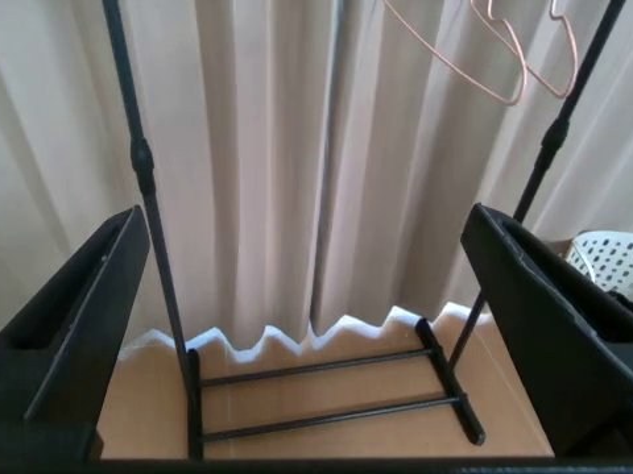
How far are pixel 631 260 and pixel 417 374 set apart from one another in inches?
31.11

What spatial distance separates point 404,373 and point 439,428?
18.9cm

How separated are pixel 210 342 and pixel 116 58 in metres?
1.050

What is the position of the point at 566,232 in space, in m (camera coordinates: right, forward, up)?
(0.752, 1.387, 0.014)

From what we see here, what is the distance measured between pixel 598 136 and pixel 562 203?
22.7 centimetres

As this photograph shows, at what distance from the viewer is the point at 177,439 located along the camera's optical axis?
46.25 inches

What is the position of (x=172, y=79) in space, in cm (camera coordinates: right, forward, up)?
(-28.5, 83.0, 31.1)

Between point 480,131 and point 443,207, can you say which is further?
point 443,207

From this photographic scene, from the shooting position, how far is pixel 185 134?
0.918 metres

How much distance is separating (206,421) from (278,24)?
1.048 meters

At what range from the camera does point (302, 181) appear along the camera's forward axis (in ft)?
3.336

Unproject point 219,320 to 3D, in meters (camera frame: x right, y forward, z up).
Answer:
(-0.311, 1.360, -0.266)

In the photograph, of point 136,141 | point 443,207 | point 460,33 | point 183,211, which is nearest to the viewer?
point 136,141

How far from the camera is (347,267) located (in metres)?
1.295

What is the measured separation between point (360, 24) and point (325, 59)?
8.6 centimetres

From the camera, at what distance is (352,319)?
1508 mm

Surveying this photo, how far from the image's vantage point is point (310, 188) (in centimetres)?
101.7

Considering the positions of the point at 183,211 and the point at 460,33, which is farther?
the point at 183,211

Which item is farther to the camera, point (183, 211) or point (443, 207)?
point (443, 207)

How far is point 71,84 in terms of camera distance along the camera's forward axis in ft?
2.664

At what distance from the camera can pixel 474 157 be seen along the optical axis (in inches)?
43.17

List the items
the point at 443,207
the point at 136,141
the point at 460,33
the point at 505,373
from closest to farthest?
the point at 136,141 < the point at 460,33 < the point at 443,207 < the point at 505,373

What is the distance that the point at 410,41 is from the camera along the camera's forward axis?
0.865 metres
